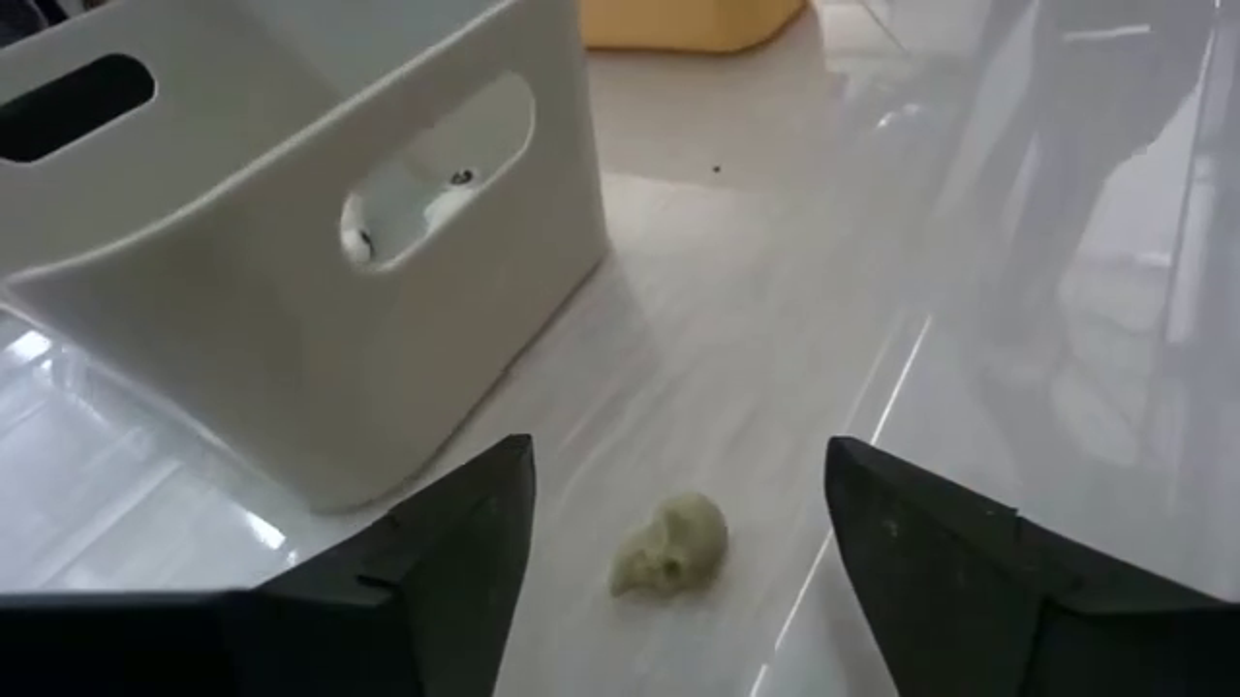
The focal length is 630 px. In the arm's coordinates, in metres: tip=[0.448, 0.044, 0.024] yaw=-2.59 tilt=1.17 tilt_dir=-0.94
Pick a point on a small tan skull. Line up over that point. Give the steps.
Small tan skull: at (673, 543)
Spot straight below the gripper: (692, 513)
Offset right in the image ≈ -0.004 m
Offset up in the image ≈ -0.005 m
Image right, in the arm's axes = (cos(yaw), sin(yaw)) = (cos(-2.59), sin(-2.59)) = (-0.852, -0.524)
Image up, in the arm's axes = (-sin(yaw), cos(yaw)) = (0.524, -0.852)
Move = offset right * image right + offset up * image up = -0.004 * (-0.852, -0.524) + (-0.005) * (0.524, -0.852) = (0.001, 0.006) m
Target = tip + move = (0.448, 0.044) + (0.001, 0.006) = (0.449, 0.050) m
Distance to move = sqrt(0.001^2 + 0.006^2) = 0.006 m
Lined up before moving (within 0.02 m)? 0.006 < 0.02, so yes
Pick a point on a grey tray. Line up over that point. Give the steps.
Grey tray: at (293, 291)
Spot straight below the gripper: (692, 513)
Offset right in the image ≈ -0.062 m
Offset up in the image ≈ 0.019 m
Image right, in the arm's axes = (cos(yaw), sin(yaw)) = (cos(-2.59), sin(-2.59)) = (-0.852, -0.524)
Image up, in the arm's axes = (-sin(yaw), cos(yaw)) = (0.524, -0.852)
Move = offset right * image right + offset up * image up = -0.062 * (-0.852, -0.524) + 0.019 * (0.524, -0.852) = (0.063, 0.016) m
Target = tip + move = (0.448, 0.044) + (0.063, 0.016) = (0.511, 0.060) m
Distance to move = sqrt(0.063^2 + 0.016^2) = 0.065 m
Lined up before moving (within 0.02 m)? 0.065 >= 0.02, so no
